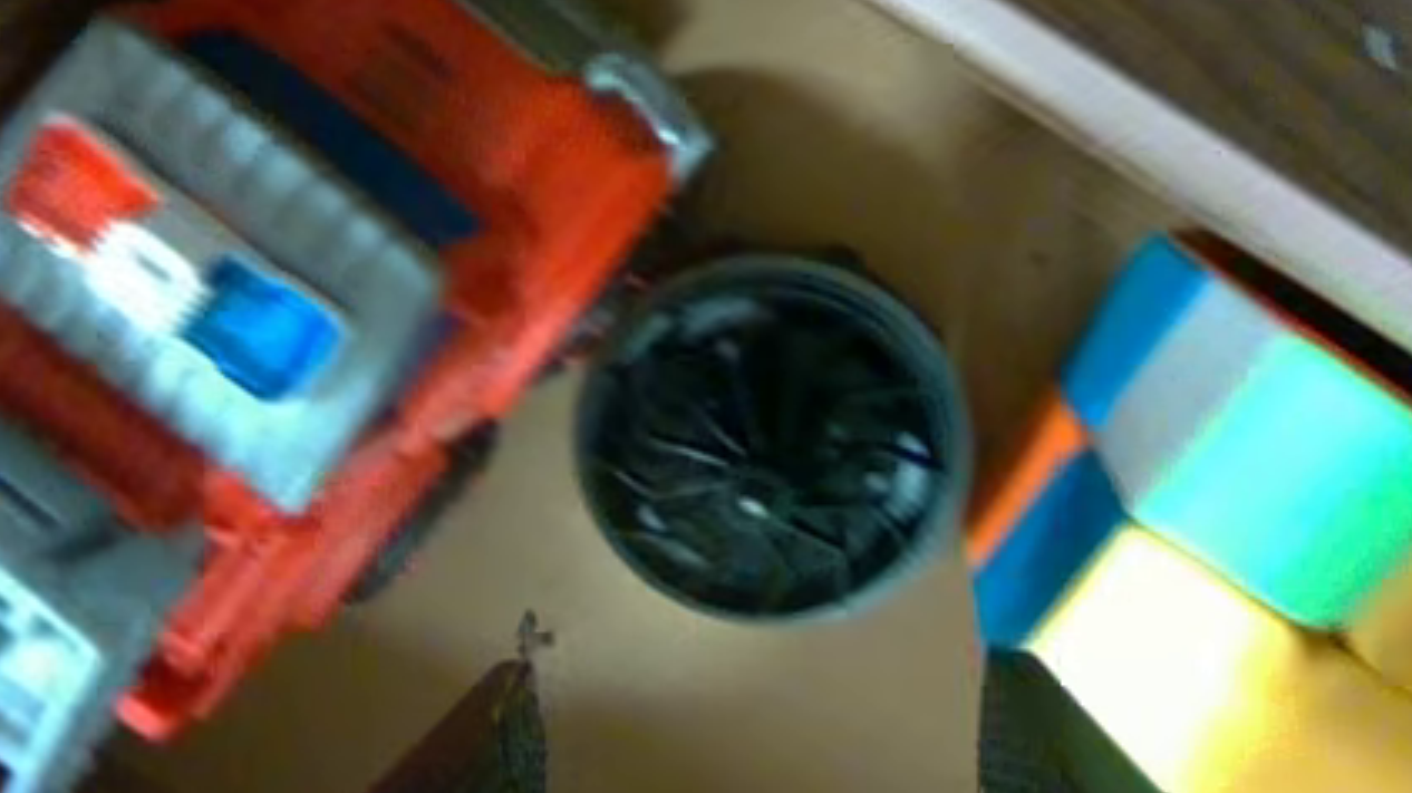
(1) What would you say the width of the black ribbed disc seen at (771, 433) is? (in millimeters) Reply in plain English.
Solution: For the black ribbed disc seen at (771, 433), the width is 51 mm.
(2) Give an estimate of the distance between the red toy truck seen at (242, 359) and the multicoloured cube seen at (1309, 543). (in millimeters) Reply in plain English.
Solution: As the crow flies, the red toy truck seen at (242, 359) to the multicoloured cube seen at (1309, 543) is 105 mm.
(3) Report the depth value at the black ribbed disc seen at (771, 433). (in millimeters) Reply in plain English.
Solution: The z-distance from the camera to the black ribbed disc seen at (771, 433) is 141 mm.
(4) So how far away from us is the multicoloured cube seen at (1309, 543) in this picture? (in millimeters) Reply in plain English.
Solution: The scene depth at the multicoloured cube seen at (1309, 543) is 110 mm.
